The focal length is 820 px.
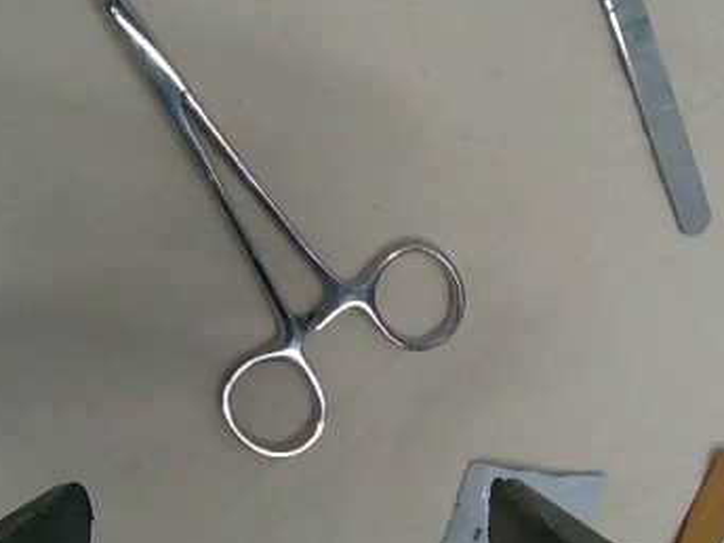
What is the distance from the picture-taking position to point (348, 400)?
0.20 meters

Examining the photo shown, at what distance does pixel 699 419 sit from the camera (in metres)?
0.24

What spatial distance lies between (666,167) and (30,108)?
15.1cm

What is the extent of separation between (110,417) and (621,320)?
0.14 m

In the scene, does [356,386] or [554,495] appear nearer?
[356,386]

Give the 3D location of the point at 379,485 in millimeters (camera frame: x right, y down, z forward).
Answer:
(5, 56, 209)

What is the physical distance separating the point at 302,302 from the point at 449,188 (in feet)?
0.14

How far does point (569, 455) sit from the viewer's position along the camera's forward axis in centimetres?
23.0

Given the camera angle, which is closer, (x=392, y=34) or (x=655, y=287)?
(x=392, y=34)

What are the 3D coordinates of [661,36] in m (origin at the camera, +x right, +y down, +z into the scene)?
(0.071, -0.055, 0.203)

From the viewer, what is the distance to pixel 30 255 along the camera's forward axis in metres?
0.16

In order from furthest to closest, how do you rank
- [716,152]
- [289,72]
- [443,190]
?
1. [716,152]
2. [443,190]
3. [289,72]

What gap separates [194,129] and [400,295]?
0.203 feet

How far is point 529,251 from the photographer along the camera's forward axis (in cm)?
20.6

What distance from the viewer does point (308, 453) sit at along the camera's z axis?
200 mm

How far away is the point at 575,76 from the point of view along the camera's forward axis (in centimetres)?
19.8

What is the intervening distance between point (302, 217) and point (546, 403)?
88 millimetres

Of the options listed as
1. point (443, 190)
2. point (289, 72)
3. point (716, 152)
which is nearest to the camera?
point (289, 72)

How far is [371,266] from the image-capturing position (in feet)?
0.63

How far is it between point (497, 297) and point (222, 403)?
7.3 centimetres

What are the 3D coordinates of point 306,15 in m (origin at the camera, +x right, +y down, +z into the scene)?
(-0.011, -0.051, 0.172)

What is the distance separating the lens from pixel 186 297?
0.18 meters
